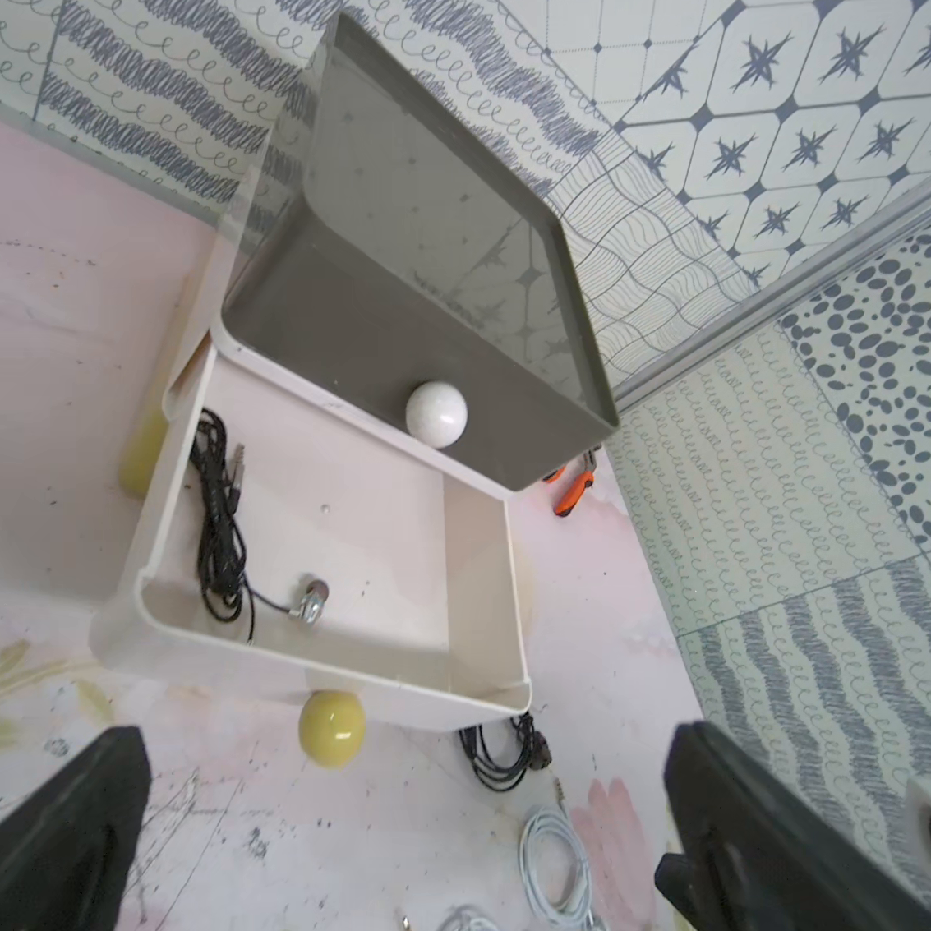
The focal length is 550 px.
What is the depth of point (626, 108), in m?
0.510
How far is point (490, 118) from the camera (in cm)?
49.4
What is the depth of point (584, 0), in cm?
43.5
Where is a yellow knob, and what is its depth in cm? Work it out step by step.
Position in the image: (333, 711)
Opposite edges: (299, 729), (364, 729)
Apparent span = 364 - 299 = 65 px
Physical span ~ 2.7 cm
Distance from the camera = focal length * physical span / apparent span = 550 * 2.7 / 65 = 22.8 cm
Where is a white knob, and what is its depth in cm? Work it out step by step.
Position in the image: (437, 406)
Opposite edges: (408, 399), (465, 427)
Apparent span = sqrt((465 - 408)**2 + (427 - 399)**2) = 64 px
Physical span ~ 2.9 cm
Distance from the camera = focal length * physical span / apparent span = 550 * 2.9 / 64 = 24.9 cm
